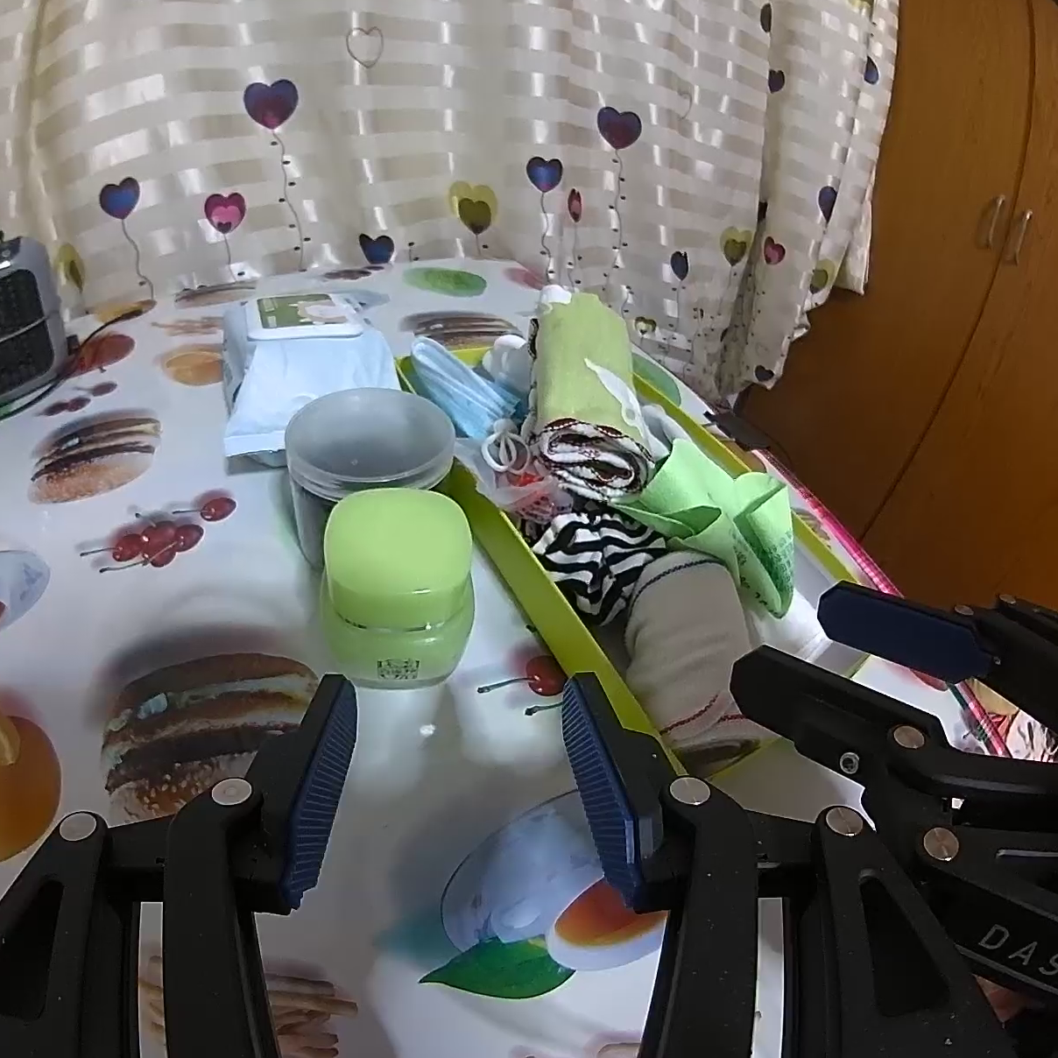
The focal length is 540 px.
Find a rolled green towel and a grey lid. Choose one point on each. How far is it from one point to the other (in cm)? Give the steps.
Rolled green towel: pixel (581, 363), depth ≈ 21.3 cm
Grey lid: pixel (368, 445), depth ≈ 20.8 cm
Offset across the image ≈ 9.5 cm
Depth offset = 21.3 - 20.8 = 0.5 cm
Total distance = √(offset across the image² + depth offset²) = √(9.5² + 0.5²) = 9.5 cm
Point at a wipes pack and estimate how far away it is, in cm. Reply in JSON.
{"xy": [299, 363], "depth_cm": 25.2}
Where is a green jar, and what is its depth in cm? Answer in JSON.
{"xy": [398, 582], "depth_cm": 15.8}
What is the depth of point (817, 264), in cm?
66.6
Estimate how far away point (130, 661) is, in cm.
19.0
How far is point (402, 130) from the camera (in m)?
0.479
